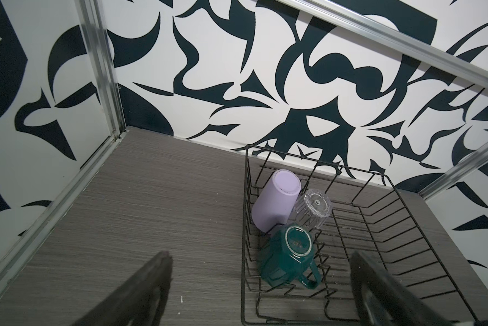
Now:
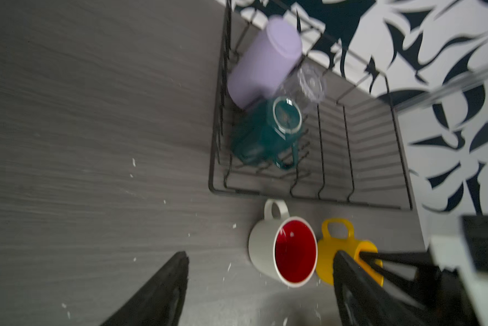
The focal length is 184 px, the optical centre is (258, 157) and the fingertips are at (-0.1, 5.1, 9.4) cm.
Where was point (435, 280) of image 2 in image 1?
out of view
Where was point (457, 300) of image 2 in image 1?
out of view
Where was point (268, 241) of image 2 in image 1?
out of view
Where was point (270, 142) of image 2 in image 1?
[289, 266]
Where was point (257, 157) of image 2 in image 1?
[282, 280]
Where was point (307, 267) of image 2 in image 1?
out of view
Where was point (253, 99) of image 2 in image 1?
[272, 225]
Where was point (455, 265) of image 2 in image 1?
out of view
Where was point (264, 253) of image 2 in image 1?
out of view
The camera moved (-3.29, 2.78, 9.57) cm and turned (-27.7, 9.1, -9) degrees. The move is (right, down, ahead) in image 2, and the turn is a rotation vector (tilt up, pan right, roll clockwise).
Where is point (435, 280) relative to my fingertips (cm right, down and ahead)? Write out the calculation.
Same point in image 1: out of view, so can't triangulate
Depth ≈ 19.7 cm
Right of the camera ≈ 18.9 cm
Down from the camera ≈ 12.4 cm
From the fingertips = (right, down, depth) - fingertips = (18.9, 12.4, 19.7) - (-0.1, 5.1, 9.4) = (19.0, 7.3, 10.3) cm
Between the fingers? no
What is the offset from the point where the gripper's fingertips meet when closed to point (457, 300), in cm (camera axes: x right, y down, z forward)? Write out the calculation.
Same point in image 1: out of view, so can't triangulate
Depth ≈ 16.3 cm
Right of the camera ≈ 17.6 cm
Down from the camera ≈ 11.9 cm
From the fingertips = (right, down, depth) - fingertips = (17.6, 11.9, 16.3) - (-0.1, 5.1, 9.4) = (17.7, 6.8, 6.9) cm
Between the fingers? no
